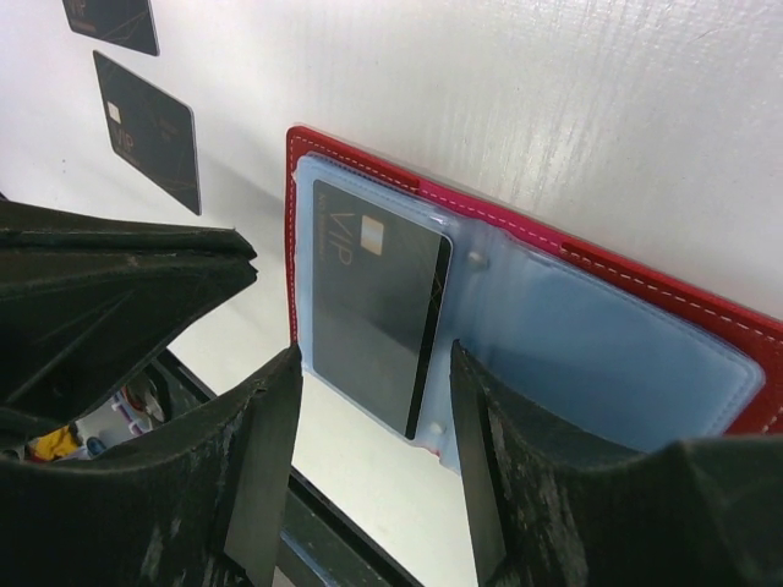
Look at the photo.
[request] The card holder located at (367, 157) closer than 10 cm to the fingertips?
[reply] yep
